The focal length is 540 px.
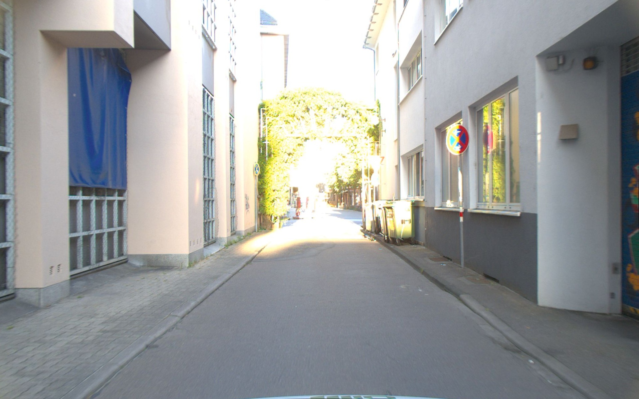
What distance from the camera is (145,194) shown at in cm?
1173

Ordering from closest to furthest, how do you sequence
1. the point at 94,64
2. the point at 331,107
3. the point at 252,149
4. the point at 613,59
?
1. the point at 613,59
2. the point at 94,64
3. the point at 252,149
4. the point at 331,107

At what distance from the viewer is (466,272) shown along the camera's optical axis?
10435mm

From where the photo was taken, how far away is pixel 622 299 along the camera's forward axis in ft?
23.0

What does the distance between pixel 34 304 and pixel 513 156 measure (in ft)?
24.7

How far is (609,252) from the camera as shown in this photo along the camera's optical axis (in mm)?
7034

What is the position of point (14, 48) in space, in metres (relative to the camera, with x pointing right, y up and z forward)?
(-4.20, 1.91, 7.26)

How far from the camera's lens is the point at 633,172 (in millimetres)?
6876

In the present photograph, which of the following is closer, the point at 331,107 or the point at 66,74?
the point at 66,74

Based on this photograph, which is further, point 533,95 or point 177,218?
point 177,218

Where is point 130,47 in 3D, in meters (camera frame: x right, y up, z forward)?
(-2.93, 2.13, 8.09)

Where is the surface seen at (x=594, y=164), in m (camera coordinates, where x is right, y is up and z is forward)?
(3.58, 0.41, 7.14)

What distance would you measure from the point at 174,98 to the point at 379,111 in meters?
17.2

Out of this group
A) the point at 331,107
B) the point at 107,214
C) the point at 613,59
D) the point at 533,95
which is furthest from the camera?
the point at 331,107

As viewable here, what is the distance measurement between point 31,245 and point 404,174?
608 inches

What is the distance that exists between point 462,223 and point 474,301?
374 centimetres

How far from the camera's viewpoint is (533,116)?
25.2ft

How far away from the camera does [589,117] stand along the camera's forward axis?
717cm

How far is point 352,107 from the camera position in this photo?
27.3 m

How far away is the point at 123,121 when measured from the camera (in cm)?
1144

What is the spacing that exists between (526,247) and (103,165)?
747 centimetres

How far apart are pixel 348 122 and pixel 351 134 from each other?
639mm
